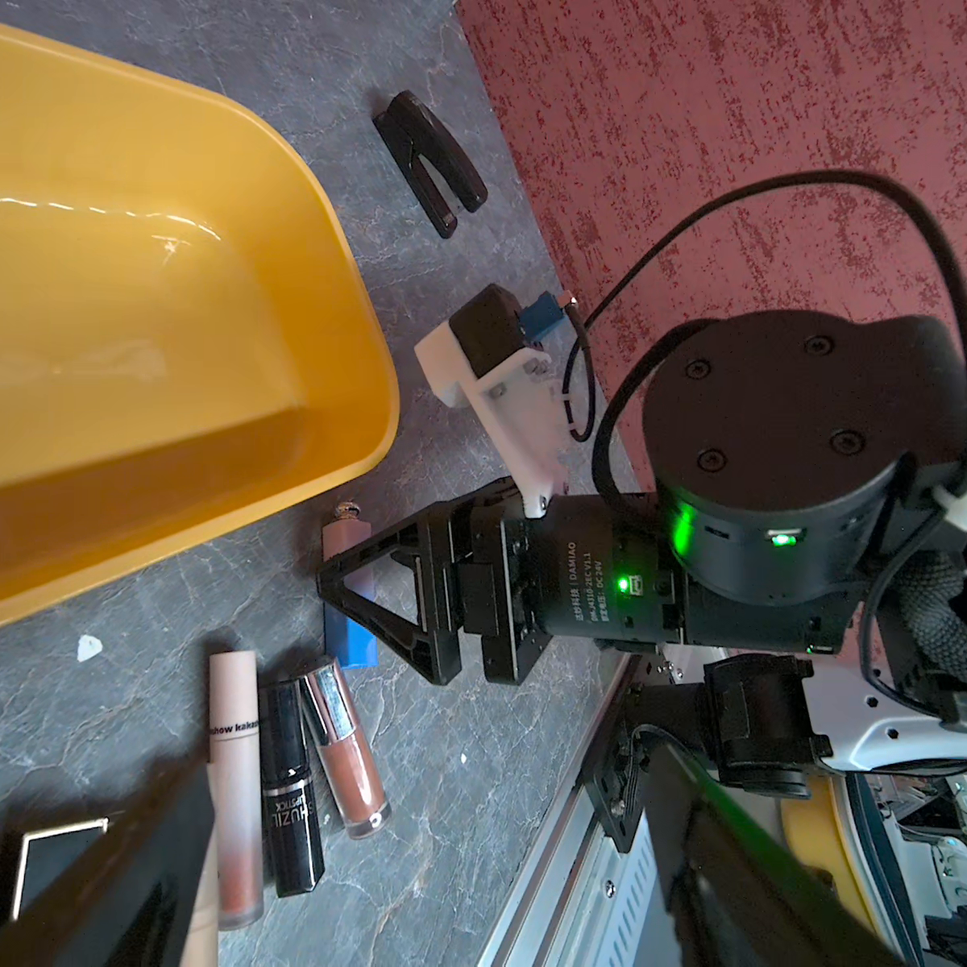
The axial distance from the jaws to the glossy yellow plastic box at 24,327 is 5.9 inches.
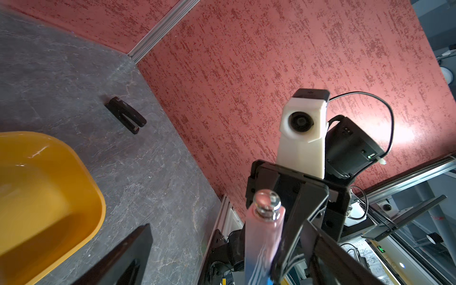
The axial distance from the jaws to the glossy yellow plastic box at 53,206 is 4.7 inches.
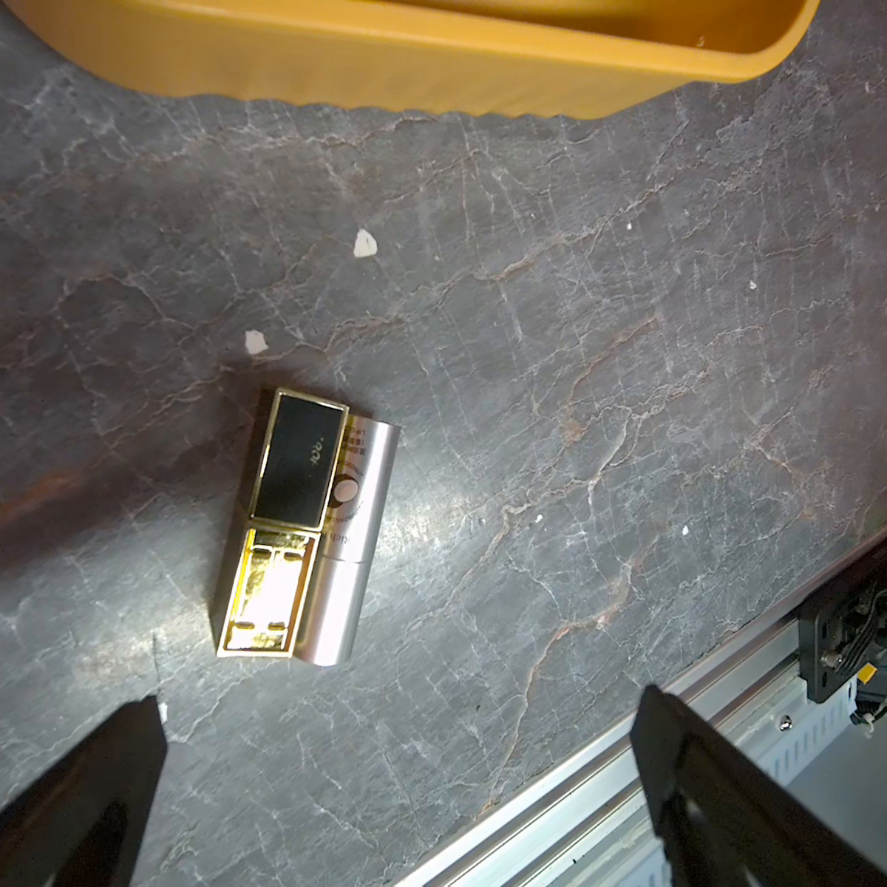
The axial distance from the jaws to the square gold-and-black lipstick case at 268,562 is 2.1 inches.
